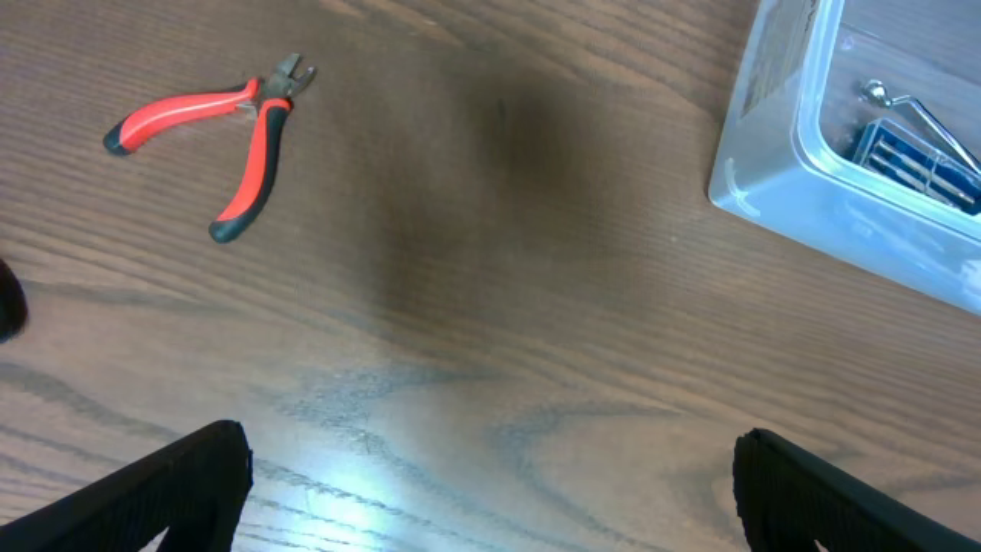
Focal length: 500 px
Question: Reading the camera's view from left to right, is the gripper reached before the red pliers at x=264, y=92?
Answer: no

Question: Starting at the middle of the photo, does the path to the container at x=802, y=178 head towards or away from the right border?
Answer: towards

